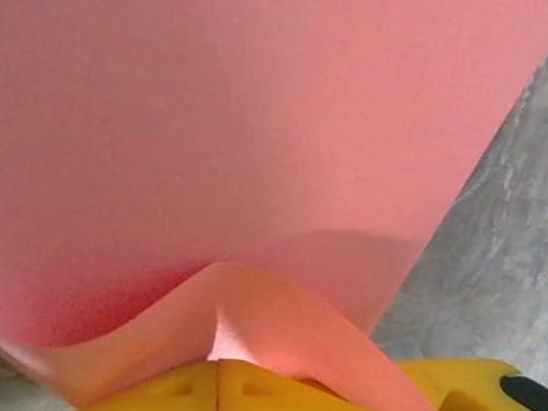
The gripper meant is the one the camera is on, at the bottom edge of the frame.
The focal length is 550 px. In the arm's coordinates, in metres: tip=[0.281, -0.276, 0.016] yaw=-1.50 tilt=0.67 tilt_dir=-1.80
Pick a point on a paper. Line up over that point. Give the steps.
Paper: pixel (257, 55)
Spot straight below the gripper: (206, 382)
Gap right in the image ~ 0.007 m
Gap up in the image ~ 0.058 m
Image right, in the arm's axes = (cos(yaw), sin(yaw)) = (cos(-1.50), sin(-1.50)) = (0.071, -0.997)
Image up, in the arm's axes = (-sin(yaw), cos(yaw)) = (0.997, 0.071)
Move = gap right * image right + gap up * image up = 0.007 * (0.071, -0.997) + 0.058 * (0.997, 0.071) = (0.058, -0.003) m
Goal = tip + move = (0.281, -0.276) + (0.058, -0.003) = (0.339, -0.279) m
Length of the move = sqrt(0.058**2 + (-0.003)**2) = 0.058 m
Lined up already (within 0.02 m)? 0.058 >= 0.02, so no
